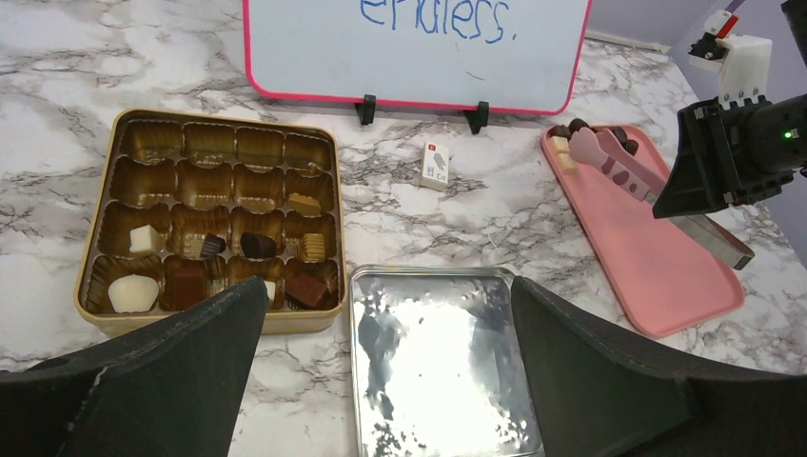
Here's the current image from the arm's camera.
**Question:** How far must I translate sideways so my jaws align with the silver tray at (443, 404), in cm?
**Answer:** Around 4.0 centimeters right.

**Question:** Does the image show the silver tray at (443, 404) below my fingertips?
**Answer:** Yes.

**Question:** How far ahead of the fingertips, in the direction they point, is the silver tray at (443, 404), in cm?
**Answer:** 3.7 centimeters or so.

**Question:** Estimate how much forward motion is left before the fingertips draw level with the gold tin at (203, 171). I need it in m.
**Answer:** 0.185 meters or so.

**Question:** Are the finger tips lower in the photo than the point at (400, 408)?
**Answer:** No.

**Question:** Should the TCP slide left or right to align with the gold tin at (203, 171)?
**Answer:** It's left for the gold tin at (203, 171).

